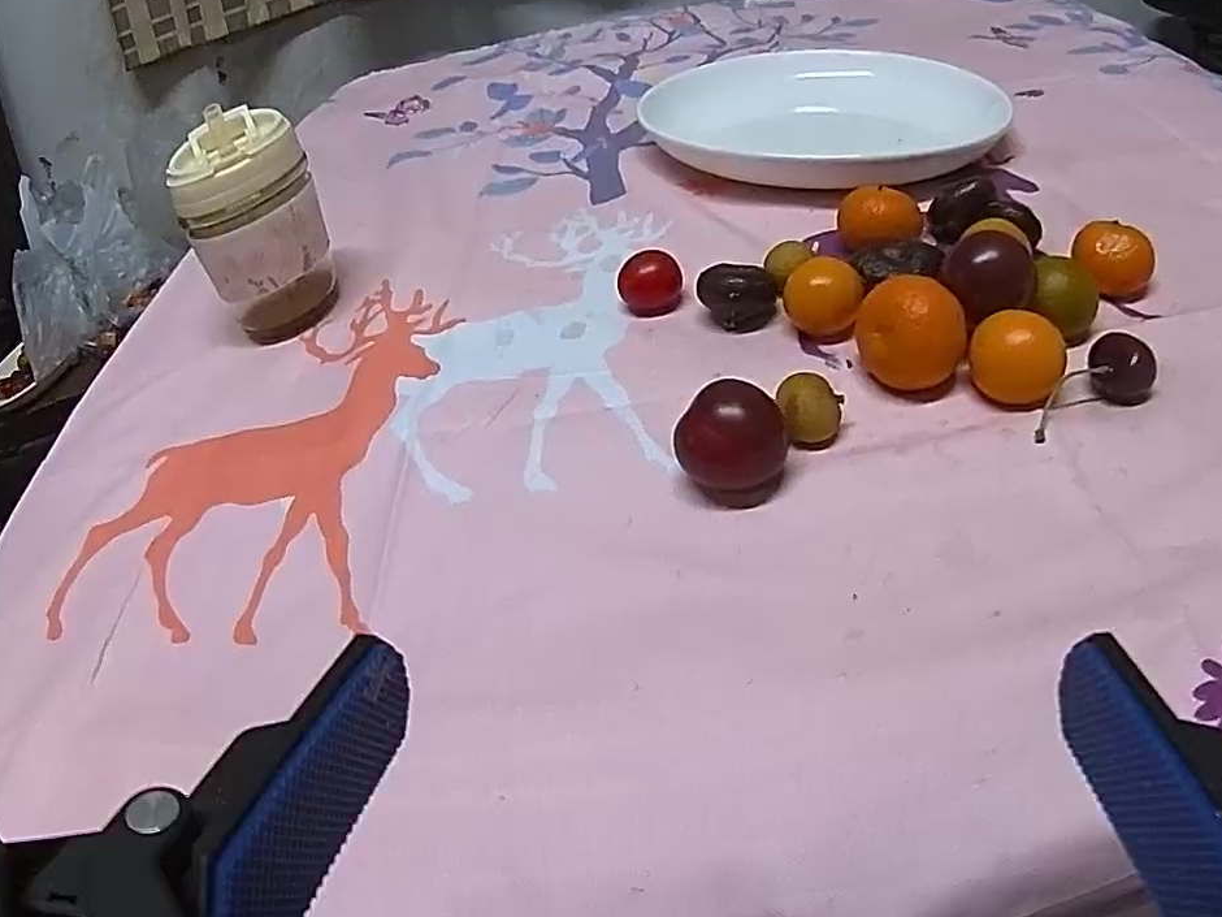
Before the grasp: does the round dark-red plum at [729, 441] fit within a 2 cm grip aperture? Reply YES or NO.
NO
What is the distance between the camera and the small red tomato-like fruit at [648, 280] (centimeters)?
37.7 cm.
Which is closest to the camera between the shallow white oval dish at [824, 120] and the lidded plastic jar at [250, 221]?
That would be the lidded plastic jar.
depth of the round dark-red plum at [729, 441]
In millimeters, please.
I'd estimate 270 mm.
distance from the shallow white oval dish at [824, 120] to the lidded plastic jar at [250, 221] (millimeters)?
approx 398 mm
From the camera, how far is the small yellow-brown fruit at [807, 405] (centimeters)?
29.5 cm, roughly.
